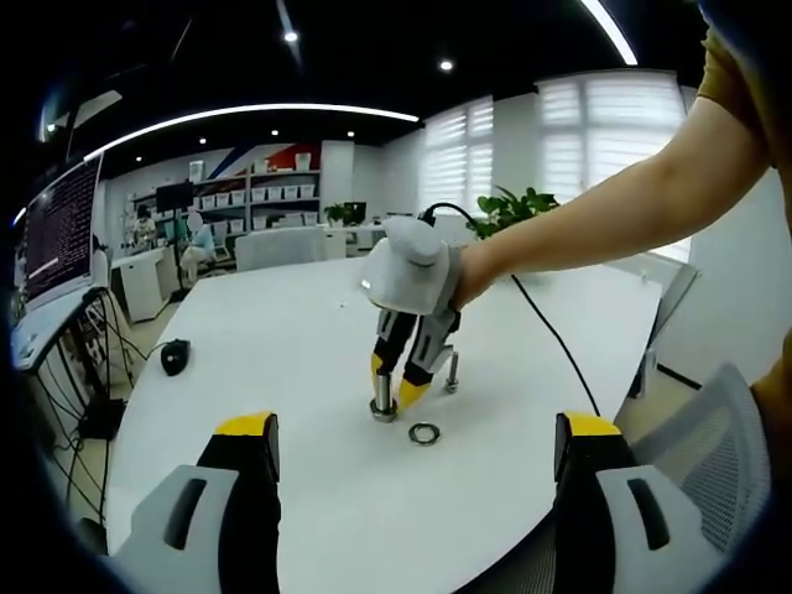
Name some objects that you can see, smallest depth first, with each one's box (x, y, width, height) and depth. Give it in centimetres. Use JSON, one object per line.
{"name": "green potted plant", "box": [467, 186, 91, 53], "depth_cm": 90.2}
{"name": "green potted plant", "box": [324, 203, 26, 23], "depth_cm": 352.2}
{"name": "black monitor", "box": [344, 202, 22, 23], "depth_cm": 368.6}
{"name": "white storage bin", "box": [267, 186, 16, 16], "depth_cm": 445.3}
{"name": "white storage bin", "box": [296, 152, 15, 19], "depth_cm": 458.1}

